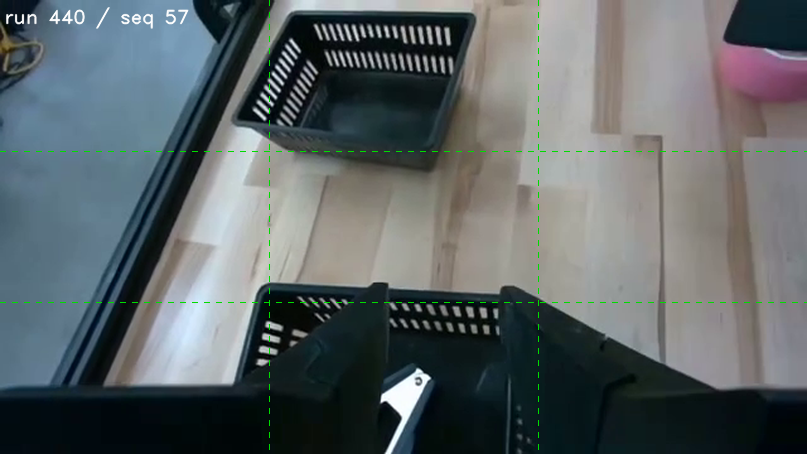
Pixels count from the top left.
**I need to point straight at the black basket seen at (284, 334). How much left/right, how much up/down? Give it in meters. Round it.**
Needs 0.08 m left and 0.09 m down to point at the black basket seen at (284, 334).

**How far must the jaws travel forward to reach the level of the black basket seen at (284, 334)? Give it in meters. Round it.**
0.11 m from the fingertips.

